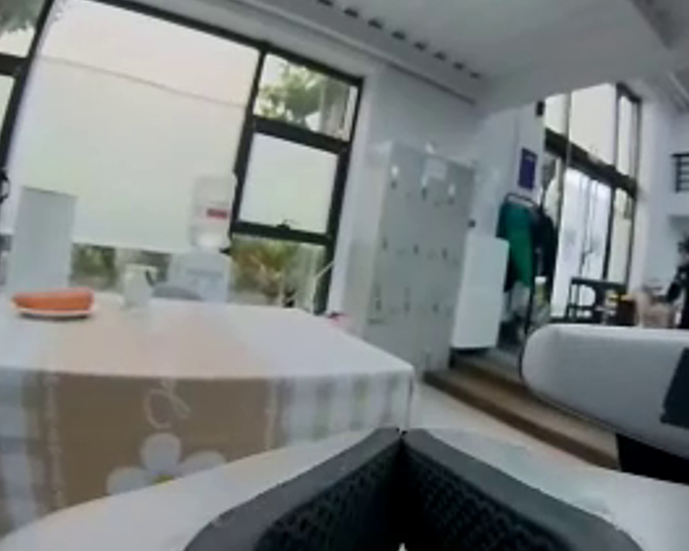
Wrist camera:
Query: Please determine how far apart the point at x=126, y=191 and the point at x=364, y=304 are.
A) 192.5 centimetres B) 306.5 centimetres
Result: A)
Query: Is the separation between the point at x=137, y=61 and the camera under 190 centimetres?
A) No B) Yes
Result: A)
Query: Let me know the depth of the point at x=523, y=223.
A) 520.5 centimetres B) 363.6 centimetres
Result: B)
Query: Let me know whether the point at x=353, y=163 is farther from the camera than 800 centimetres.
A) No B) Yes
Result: A)
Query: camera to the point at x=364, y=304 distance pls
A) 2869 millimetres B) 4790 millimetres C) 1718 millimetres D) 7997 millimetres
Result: A)
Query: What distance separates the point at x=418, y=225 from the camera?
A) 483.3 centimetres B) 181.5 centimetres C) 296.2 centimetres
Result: C)
